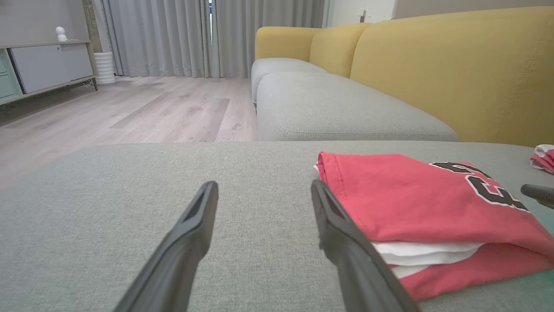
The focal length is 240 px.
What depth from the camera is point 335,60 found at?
6.116 feet

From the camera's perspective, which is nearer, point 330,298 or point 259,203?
point 330,298

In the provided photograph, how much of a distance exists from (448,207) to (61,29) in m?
3.22

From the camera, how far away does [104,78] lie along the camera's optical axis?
2.65m

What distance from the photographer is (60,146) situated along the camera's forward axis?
121.9cm

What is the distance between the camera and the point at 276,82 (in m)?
1.22

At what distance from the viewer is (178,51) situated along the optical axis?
3.34m

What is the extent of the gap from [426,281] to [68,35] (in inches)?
138.12

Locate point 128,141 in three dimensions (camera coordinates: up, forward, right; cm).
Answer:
(8.8, 132.7, -85.6)

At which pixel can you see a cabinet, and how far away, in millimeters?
(0, 75), 1396 millimeters

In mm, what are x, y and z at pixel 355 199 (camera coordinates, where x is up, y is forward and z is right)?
(-45, 247, 81)

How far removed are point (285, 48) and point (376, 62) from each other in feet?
5.08

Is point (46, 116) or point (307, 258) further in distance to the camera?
point (46, 116)

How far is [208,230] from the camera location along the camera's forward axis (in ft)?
0.27

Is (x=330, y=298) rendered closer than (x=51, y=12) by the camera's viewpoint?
Yes

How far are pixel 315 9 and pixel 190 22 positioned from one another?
1690mm

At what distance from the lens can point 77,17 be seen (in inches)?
99.39

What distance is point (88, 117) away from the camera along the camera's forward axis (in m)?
1.67
